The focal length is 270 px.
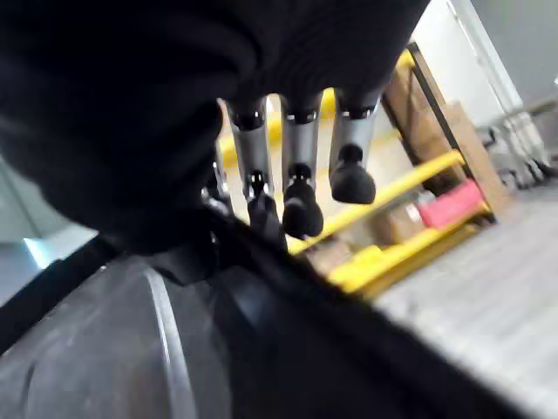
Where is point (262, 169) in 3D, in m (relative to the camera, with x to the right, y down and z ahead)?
(-0.001, -0.030, 0.154)

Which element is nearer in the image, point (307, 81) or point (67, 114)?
point (67, 114)

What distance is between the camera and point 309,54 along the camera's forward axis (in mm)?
75

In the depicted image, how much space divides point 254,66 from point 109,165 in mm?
45

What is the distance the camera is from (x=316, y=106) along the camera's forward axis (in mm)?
126

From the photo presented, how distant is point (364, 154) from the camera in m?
0.139

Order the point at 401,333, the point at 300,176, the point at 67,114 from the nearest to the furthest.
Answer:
the point at 67,114 → the point at 401,333 → the point at 300,176

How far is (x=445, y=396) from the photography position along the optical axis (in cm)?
8.7

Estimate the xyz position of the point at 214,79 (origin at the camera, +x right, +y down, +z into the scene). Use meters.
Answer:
(-0.012, -0.034, 0.066)

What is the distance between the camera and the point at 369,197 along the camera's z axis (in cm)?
17.6

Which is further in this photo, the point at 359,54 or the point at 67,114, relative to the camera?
the point at 359,54

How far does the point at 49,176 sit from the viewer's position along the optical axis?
0.231 feet

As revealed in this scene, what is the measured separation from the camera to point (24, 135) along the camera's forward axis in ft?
0.204

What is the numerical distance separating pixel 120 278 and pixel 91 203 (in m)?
0.194

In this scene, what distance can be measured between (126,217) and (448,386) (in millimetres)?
117

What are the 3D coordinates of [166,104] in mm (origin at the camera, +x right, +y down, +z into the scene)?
(-23, -27, 63)

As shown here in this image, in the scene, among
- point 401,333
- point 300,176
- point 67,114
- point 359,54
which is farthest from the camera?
point 300,176

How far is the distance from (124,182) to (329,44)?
0.066 m

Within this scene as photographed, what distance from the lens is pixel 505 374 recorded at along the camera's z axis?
73.6cm

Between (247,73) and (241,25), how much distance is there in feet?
0.039

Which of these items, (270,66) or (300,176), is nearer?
(270,66)

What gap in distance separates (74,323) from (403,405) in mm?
265

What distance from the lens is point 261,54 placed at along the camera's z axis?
7.0 cm
